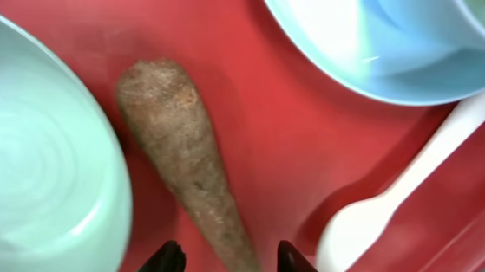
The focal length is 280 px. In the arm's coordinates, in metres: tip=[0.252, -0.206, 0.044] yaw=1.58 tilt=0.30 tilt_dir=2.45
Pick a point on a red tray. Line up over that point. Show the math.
Red tray: pixel (300, 156)
Going straight down, the gripper lands at: (212, 214)
Error right in the image ≈ 0.050 m
Error up in the image ≈ 0.021 m
Image right, in the arm's axes = (cos(yaw), sin(yaw)) = (cos(1.58), sin(1.58)) = (-0.009, 1.000)
Image up, in the arm's axes = (-sin(yaw), cos(yaw)) = (-1.000, -0.009)
Move = error right × image right + error up × image up = 0.050 × (-0.009, 1.000) + 0.021 × (-1.000, -0.009) = (-0.021, 0.050) m
New position = tip + move = (0.252, -0.206) + (-0.021, 0.050) = (0.231, -0.156) m
Distance to move = √((-0.021)² + 0.050²) = 0.054 m
Already lined up (within 0.02 m)? 0.054 ≥ 0.02, so no
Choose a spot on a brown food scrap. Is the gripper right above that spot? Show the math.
Brown food scrap: pixel (183, 165)
Going straight down, the gripper lands at: (212, 214)
Error right in the image ≈ -0.013 m
Error up in the image ≈ 0.025 m
Image right, in the arm's axes = (cos(yaw), sin(yaw)) = (cos(1.58), sin(1.58)) = (-0.009, 1.000)
Image up, in the arm's axes = (-sin(yaw), cos(yaw)) = (-1.000, -0.009)
Move = error right × image right + error up × image up = -0.013 × (-0.009, 1.000) + 0.025 × (-1.000, -0.009) = (-0.025, -0.013) m
New position = tip + move = (0.252, -0.206) + (-0.025, -0.013) = (0.227, -0.219) m
Distance to move = √((-0.025)² + (-0.013)²) = 0.028 m
Lined up (within 0.02 m)? 0.028 ≥ 0.02, so no
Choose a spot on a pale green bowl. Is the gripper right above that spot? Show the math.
Pale green bowl: pixel (22, 173)
Going straight down, the gripper lands at: (212, 214)
Error right in the image ≈ -0.086 m
Error up in the image ≈ 0.016 m
Image right, in the arm's axes = (cos(yaw), sin(yaw)) = (cos(1.58), sin(1.58)) = (-0.009, 1.000)
Image up, in the arm's axes = (-sin(yaw), cos(yaw)) = (-1.000, -0.009)
Move = error right × image right + error up × image up = -0.086 × (-0.009, 1.000) + 0.016 × (-1.000, -0.009) = (-0.015, -0.086) m
New position = tip + move = (0.252, -0.206) + (-0.015, -0.086) = (0.237, -0.292) m
Distance to move = √((-0.015)² + (-0.086)²) = 0.087 m
Lined up (within 0.02 m)? 0.087 ≥ 0.02, so no
